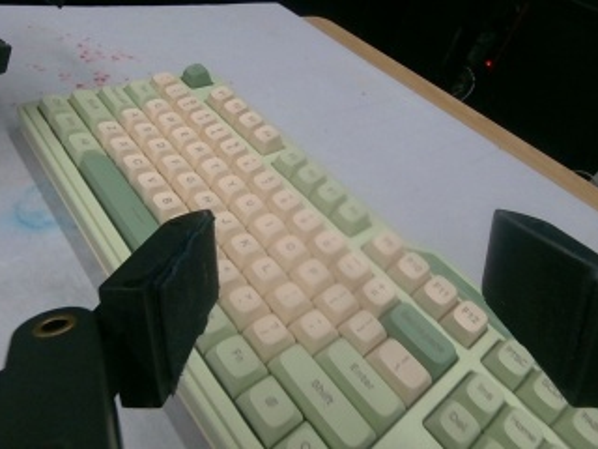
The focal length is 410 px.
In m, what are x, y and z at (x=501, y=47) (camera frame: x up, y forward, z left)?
(0.761, 1.698, -0.874)

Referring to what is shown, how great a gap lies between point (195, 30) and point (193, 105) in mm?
229

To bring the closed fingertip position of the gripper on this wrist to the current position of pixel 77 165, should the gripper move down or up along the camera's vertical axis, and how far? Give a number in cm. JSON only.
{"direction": "up", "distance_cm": 4.1}

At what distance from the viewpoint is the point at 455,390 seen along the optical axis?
0.581 feet

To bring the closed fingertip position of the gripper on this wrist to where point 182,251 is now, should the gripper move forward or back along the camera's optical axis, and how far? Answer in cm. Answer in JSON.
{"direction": "back", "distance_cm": 3.2}

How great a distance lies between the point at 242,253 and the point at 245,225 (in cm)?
2.5

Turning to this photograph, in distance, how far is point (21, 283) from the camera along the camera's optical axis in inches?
8.11

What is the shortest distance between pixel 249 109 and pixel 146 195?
10.7 cm

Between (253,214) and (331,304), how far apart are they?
0.07 m

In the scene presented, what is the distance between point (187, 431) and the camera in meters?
0.17

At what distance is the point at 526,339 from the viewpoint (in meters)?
0.08

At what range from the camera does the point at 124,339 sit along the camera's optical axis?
0.07 metres

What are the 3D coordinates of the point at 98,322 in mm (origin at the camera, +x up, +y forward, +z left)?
(-16, 68, 33)

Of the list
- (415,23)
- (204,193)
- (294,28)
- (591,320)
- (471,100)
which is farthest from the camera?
(471,100)

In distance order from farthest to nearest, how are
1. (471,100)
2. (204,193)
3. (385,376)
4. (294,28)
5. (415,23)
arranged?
(471,100)
(415,23)
(294,28)
(204,193)
(385,376)

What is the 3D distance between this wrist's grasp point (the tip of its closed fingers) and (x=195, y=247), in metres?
0.04

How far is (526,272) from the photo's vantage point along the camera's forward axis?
0.08 m

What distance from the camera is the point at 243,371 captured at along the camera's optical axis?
0.17 meters

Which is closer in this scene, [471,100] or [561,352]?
[561,352]

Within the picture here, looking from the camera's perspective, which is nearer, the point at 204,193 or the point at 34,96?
the point at 204,193

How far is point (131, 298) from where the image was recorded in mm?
66

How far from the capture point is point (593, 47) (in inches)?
54.24

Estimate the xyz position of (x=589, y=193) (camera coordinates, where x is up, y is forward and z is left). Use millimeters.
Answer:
(33, 412, -307)

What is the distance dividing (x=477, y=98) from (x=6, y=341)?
1975mm

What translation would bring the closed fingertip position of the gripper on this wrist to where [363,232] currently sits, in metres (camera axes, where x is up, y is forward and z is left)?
(0.002, 0.125, -0.024)

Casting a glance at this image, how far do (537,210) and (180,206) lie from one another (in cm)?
29.8

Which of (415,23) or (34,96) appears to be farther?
(415,23)
